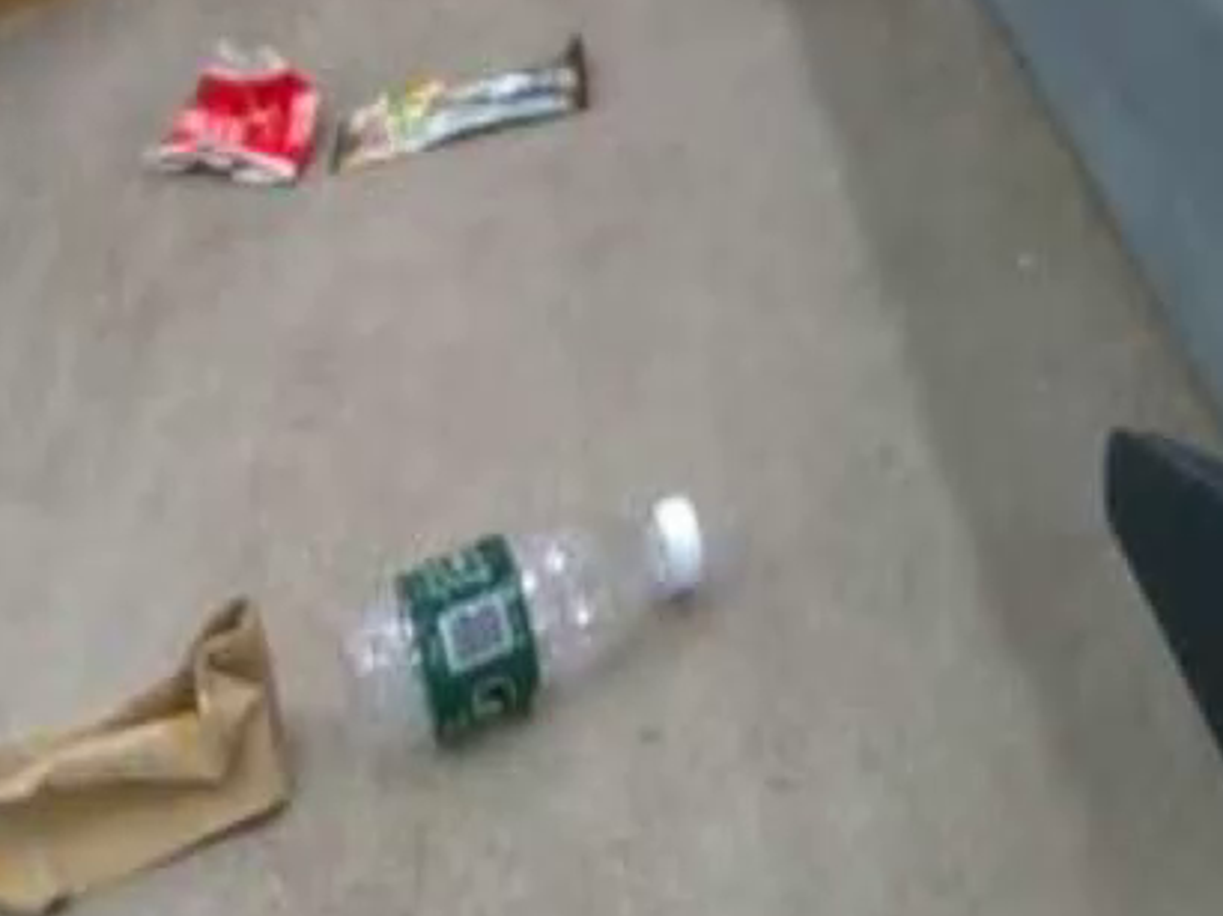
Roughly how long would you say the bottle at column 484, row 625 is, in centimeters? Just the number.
17.7
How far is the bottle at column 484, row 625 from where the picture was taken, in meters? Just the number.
0.681
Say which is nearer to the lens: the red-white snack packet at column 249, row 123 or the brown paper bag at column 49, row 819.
brown paper bag
